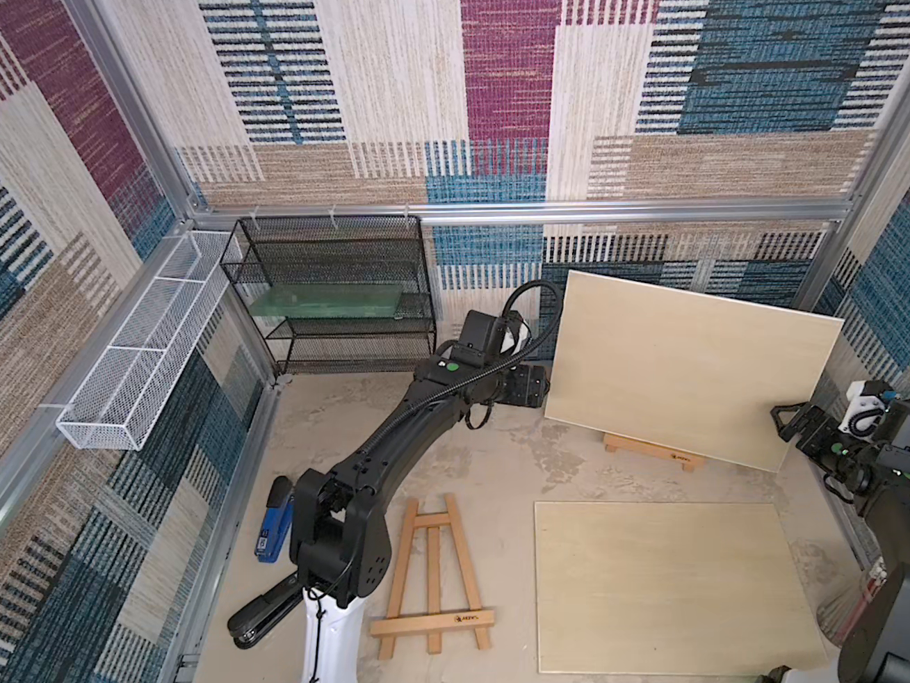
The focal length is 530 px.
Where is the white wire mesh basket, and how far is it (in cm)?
(122, 389), 73.2 cm
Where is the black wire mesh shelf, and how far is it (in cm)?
(319, 290), 108.4 cm
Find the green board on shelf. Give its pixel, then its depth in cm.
(281, 299), 100.3 cm
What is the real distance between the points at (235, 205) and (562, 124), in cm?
59.4
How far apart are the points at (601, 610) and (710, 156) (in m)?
0.789
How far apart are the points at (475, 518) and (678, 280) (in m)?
0.648
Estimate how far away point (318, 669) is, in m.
0.608
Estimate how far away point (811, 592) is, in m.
0.883
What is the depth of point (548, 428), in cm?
112.2
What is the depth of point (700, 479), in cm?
103.7
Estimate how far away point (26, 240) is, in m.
0.631
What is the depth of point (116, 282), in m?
0.786
